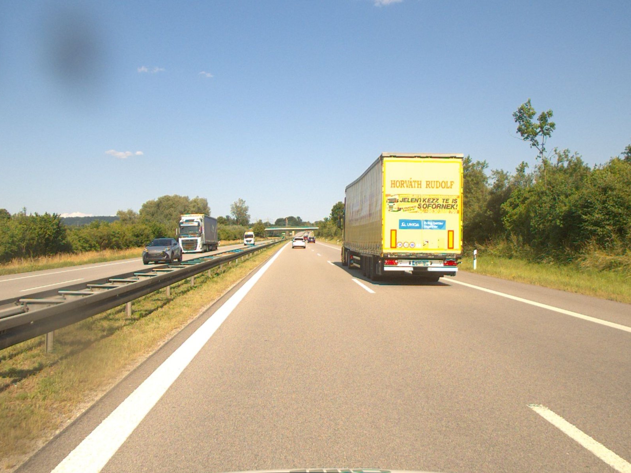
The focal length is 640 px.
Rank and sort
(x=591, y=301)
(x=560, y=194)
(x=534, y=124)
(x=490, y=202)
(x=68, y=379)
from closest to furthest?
1. (x=68, y=379)
2. (x=591, y=301)
3. (x=560, y=194)
4. (x=534, y=124)
5. (x=490, y=202)

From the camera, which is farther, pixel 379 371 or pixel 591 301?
pixel 591 301

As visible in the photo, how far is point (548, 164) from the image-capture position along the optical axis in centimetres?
4146

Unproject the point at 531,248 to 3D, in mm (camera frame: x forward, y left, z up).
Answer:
(32456, -10960, -589)

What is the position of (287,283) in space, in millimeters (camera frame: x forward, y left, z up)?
(20971, 917, -1481)

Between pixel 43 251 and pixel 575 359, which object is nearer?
pixel 575 359

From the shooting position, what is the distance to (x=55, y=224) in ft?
207

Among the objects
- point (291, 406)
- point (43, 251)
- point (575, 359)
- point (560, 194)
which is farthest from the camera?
point (43, 251)

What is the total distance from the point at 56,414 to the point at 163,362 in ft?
7.16

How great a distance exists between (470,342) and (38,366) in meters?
5.90

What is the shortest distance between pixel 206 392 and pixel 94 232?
7794cm

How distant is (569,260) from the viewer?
2780cm

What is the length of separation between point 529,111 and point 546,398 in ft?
104

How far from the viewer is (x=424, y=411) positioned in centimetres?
575

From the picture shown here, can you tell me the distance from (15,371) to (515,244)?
31.4 metres

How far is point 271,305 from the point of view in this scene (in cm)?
1440

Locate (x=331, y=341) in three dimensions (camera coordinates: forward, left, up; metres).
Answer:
(9.46, -0.23, -1.49)

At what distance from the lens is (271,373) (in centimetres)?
714

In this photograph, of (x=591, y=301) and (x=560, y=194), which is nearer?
(x=591, y=301)

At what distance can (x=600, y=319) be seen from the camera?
1241cm

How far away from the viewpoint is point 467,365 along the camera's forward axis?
769cm

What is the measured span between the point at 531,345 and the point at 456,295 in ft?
25.5

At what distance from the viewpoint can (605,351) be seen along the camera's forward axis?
882 centimetres
